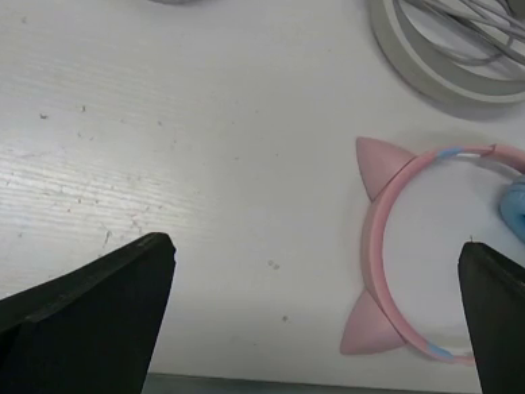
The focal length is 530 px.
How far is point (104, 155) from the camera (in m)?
0.367
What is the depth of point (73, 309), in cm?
9.5
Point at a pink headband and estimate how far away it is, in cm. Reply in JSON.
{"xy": [378, 328], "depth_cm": 41.8}
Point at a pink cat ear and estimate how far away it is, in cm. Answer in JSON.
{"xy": [381, 159], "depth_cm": 43.7}
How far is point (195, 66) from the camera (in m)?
0.396
